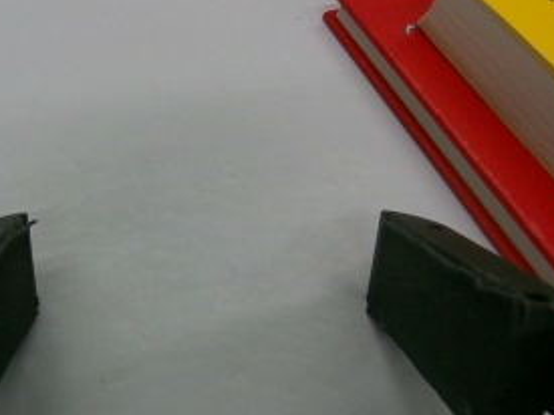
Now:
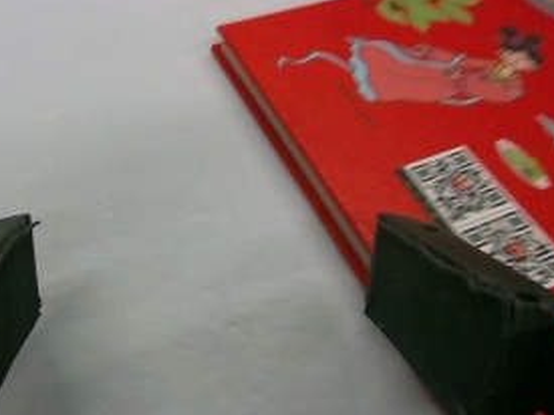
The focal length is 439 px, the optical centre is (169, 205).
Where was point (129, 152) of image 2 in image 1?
[246, 117]
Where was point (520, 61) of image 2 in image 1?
out of view
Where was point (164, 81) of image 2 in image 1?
[275, 47]
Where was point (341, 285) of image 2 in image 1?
hidden
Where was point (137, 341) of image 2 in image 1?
[270, 307]
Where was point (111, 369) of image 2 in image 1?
[245, 334]
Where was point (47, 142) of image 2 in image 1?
[160, 104]
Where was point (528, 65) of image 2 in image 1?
out of view
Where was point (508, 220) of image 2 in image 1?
out of view
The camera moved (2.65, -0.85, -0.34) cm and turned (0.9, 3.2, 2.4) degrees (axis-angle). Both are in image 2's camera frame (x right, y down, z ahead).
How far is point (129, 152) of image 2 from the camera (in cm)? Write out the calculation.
Same point in image 1: (246, 117)
Lens distortion: small
Corrected for the turn = (246, 117) rotated by (-0.9, -3.2, -2.4) degrees = (217, 122)
Parallax in x = 217 - 129 = 88 px
Pixels from centre = 217 - 169 = 48 px
Depth = (focal length * move right - pixels from centre * move ahead) / parallax = (439 * 2.65 - 48 * (-0.34)) / 88 = (1163.35 - (-16.32)) / 88 = 1179.67 / 88 = 13.4 cm
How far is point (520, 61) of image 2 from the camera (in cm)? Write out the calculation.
Same point in image 1: out of view, so can't triangulate
Estimated depth: about 14.3 cm
